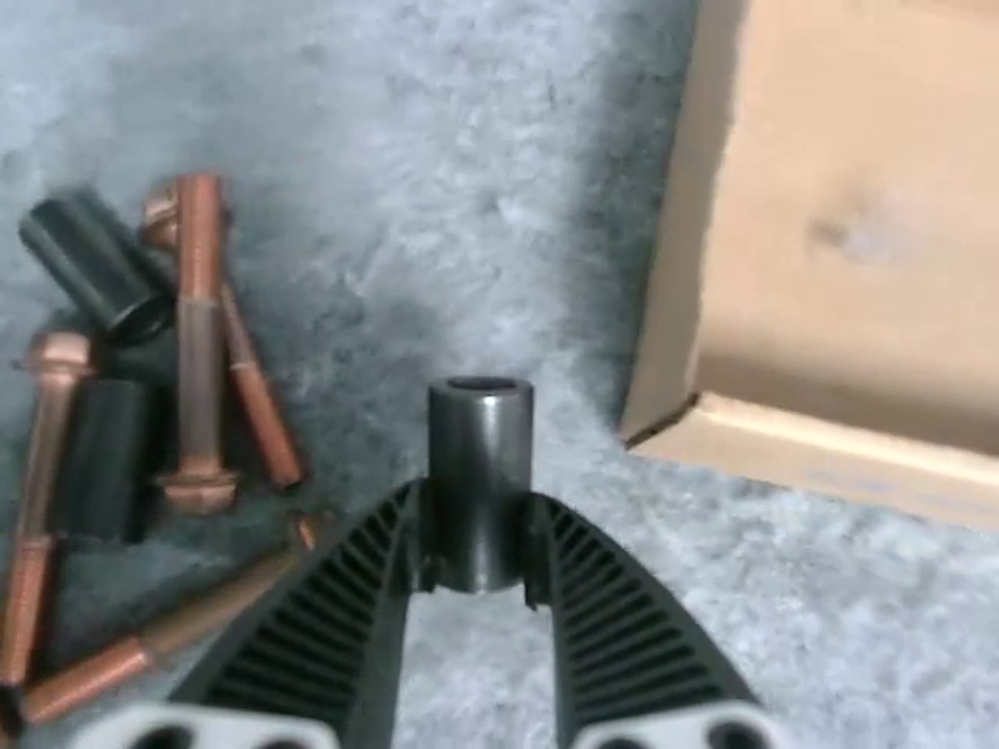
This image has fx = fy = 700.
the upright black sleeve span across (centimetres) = 1.9
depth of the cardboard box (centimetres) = 18.3
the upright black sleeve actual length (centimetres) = 3.9
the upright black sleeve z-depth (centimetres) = 12.2
